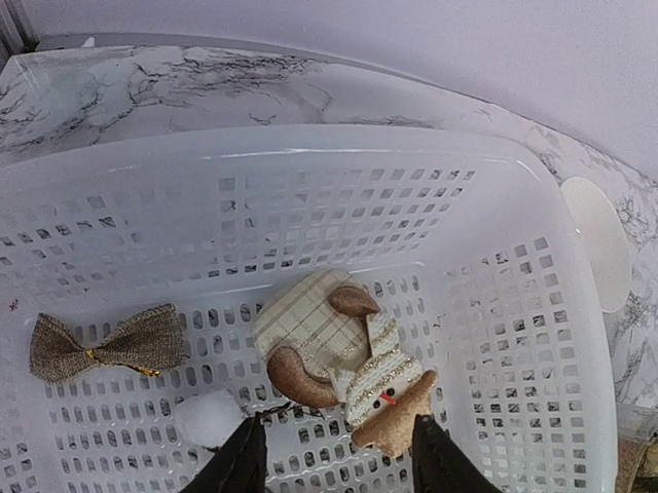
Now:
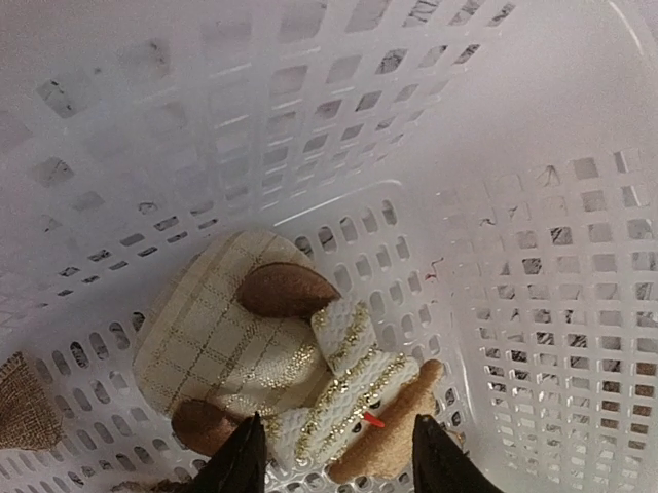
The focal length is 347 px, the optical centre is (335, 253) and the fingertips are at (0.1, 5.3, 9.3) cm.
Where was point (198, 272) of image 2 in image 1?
[308, 282]
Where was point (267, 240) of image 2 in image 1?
[348, 276]
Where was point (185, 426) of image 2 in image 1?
[278, 361]
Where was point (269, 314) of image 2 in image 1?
[343, 312]
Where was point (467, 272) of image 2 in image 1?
[459, 323]
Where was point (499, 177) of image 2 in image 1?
[478, 260]
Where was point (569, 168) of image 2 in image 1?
[512, 252]
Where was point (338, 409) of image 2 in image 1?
[370, 379]
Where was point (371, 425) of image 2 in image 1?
[386, 404]
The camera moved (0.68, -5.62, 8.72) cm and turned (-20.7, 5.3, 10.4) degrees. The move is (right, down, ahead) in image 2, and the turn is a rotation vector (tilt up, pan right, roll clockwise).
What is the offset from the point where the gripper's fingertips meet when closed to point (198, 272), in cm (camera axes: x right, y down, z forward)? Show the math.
Same point in image 1: (308, 282)
Lens distortion: small
Without the rotation = (308, 282) rotated by (20.7, -5.3, -10.4) degrees = (268, 162)
Disparity in y = 162 - 272 = -110 px
Pixels from centre = 162 - 253 = -91 px
Depth = (focal length * move down - pixels from centre * move ahead) / disparity = (347 * (-5.62) - (-91) * 8.72) / (-110) = (-1950.14 - (-793.52)) / (-110) = -1156.62 / (-110) = 10.5 cm
Right of the camera: about -4.4 cm
Down from the camera: about 0.6 cm
From the fingertips = (right, down, depth) - fingertips = (-4.4, 0.6, 10.5) - (0.1, 5.3, 9.3) = (-4.5, -4.7, 1.2) cm
Between the fingers? no
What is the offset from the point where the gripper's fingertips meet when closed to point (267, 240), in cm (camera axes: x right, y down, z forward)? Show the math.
Same point in image 1: (348, 276)
Lens distortion: small
Without the rotation = (348, 276) rotated by (20.7, -5.3, -10.4) degrees = (308, 148)
Disparity in y = 148 - 240 = -92 px
Pixels from centre = 148 - 253 = -105 px
Depth = (focal length * move down - pixels from centre * move ahead) / disparity = (347 * (-5.62) - (-105) * 8.72) / (-92) = (-1950.14 - (-915.6)) / (-92) = -1034.54 / (-92) = 11.2 cm
Right of the camera = (x - centre x) * depth / focal length = (267 - 335) * 11.2 / 347 = -2.2 cm
Down from the camera = (y - centre y) * depth / focal length = (240 - 253) * 11.2 / 347 = -0.4 cm
From the fingertips = (right, down, depth) - fingertips = (-2.2, -0.4, 11.2) - (0.1, 5.3, 9.3) = (-2.3, -5.7, 1.9) cm
Between the fingers? no
